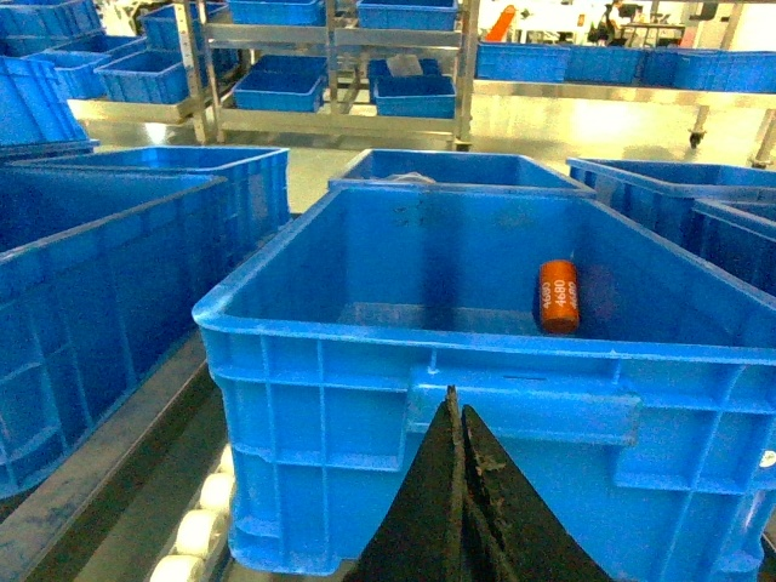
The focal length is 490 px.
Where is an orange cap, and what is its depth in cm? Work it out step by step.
Location: (559, 306)
Edges: (540, 297), (577, 297)
Apparent size = 577 − 540 = 37 px
True size ≈ 4.3 cm
Distance = focal length × true size / apparent size = 490 × 4.3 / 37 = 56.9 cm
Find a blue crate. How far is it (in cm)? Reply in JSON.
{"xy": [386, 300], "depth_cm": 65.0}
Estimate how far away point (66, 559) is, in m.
0.283
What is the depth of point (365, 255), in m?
0.632
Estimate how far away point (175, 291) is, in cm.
52.5
